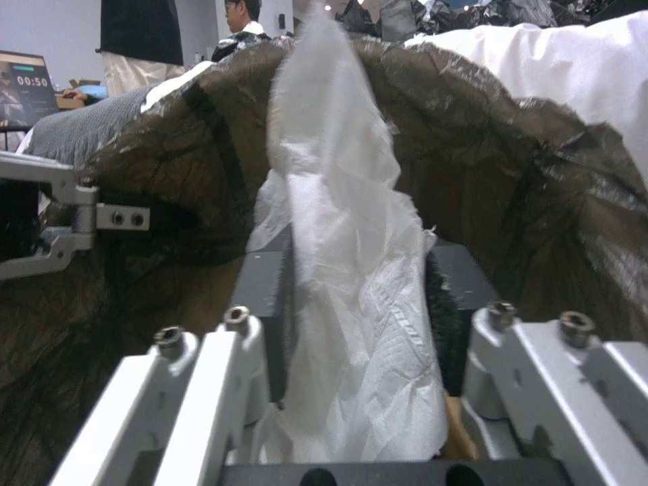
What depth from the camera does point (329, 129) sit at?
0.120 m
